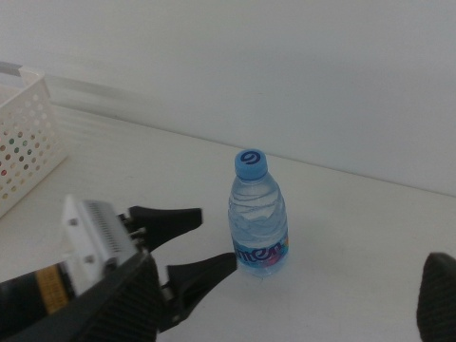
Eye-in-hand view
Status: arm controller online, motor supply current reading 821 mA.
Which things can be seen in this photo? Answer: A water bottle, a basket, and a robot gripper
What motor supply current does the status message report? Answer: The reported motor supply current is 821 mA.
How wide does the whole bottle at pixel <258, 218> measure? Round it. Answer: It's about 6cm across.
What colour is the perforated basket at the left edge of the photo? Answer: White
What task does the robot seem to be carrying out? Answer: A robot gripper seems to be reaching out to grasp a water bottle.
